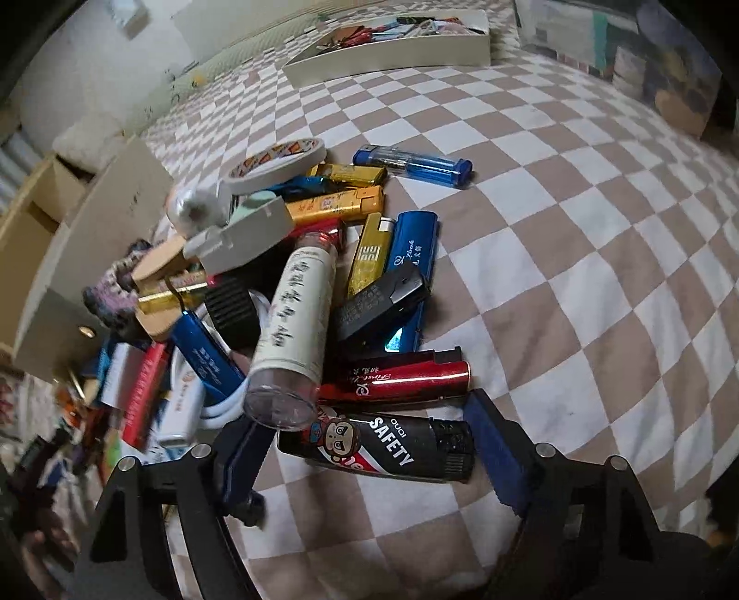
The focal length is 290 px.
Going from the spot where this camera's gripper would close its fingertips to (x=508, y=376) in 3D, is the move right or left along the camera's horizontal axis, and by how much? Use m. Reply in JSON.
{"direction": "right", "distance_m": 0.057}

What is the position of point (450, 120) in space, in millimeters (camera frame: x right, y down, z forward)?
(65, -165, 191)

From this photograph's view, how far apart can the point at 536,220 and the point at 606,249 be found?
0.145 ft

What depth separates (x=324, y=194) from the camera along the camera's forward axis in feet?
0.593

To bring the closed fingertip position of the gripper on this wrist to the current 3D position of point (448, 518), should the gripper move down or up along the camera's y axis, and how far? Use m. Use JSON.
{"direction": "down", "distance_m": 0.048}

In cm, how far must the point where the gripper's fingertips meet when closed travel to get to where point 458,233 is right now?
9.5

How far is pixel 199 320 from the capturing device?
141mm

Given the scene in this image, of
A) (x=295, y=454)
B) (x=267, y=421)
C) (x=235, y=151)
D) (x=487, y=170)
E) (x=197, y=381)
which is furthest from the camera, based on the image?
(x=235, y=151)

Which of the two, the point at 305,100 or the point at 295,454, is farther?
the point at 305,100

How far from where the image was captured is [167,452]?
12.1 cm

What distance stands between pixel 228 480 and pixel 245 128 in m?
0.425

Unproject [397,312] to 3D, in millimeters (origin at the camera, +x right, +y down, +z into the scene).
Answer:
(11, -2, 122)

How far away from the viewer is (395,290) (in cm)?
12.1

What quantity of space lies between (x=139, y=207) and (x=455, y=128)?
377mm

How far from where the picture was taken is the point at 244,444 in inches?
2.98

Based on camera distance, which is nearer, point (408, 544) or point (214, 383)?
point (408, 544)

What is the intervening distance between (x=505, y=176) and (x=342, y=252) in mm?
117

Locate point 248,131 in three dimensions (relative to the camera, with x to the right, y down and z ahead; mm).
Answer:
(-168, -252, 299)

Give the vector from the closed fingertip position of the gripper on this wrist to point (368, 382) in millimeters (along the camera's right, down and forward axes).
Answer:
(-3, -9, -12)

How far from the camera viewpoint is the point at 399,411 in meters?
0.120

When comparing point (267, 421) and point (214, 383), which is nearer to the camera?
point (267, 421)

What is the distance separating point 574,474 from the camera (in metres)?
0.057

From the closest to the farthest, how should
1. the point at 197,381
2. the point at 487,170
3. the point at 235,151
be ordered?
the point at 197,381 → the point at 487,170 → the point at 235,151

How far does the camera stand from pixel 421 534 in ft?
0.315

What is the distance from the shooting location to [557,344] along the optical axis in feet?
0.352

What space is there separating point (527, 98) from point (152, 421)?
40.5 centimetres

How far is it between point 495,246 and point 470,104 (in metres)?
0.172
